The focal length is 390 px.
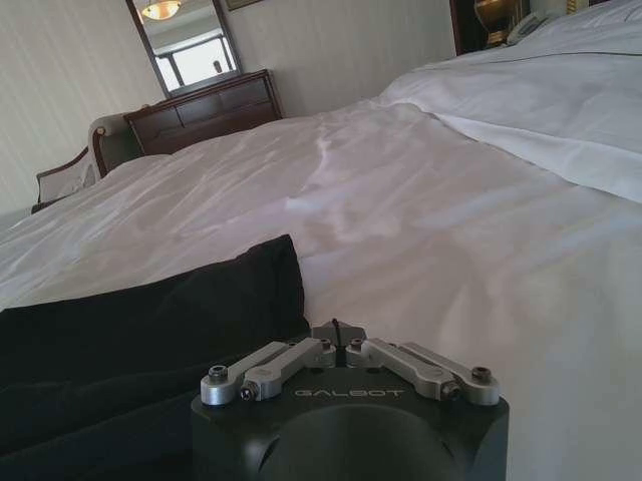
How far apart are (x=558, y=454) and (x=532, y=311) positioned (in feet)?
0.302

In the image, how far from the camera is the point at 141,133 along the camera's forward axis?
9.941ft

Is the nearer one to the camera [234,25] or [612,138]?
[612,138]

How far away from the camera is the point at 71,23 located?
312.2cm

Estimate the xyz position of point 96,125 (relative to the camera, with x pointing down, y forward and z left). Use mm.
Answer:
(-837, 2752, 1550)

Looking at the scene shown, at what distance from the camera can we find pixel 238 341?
0.283 metres

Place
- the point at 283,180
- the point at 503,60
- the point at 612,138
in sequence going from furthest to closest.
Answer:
the point at 503,60 → the point at 283,180 → the point at 612,138

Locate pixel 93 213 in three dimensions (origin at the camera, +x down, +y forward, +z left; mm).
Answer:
(-65, 838, 477)

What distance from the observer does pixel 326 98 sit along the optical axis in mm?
3431

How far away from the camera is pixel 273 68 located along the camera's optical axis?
130.56 inches

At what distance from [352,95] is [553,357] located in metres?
3.501

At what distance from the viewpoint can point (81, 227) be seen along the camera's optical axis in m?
0.771

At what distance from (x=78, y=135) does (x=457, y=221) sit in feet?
12.917

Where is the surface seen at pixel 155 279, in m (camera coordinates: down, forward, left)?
(0.039, 0.434, 0.177)

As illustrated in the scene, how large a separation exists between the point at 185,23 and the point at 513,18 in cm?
242.6

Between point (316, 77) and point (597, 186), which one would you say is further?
point (316, 77)

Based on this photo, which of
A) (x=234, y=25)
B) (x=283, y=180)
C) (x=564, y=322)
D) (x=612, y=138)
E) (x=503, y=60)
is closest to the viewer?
(x=564, y=322)

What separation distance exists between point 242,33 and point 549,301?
3539 mm

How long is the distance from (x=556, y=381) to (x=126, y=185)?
1.190 m

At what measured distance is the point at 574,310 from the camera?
0.223m

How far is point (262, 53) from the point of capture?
10.733 feet

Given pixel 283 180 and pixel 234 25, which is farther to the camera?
pixel 234 25

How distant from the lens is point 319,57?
10.832 feet
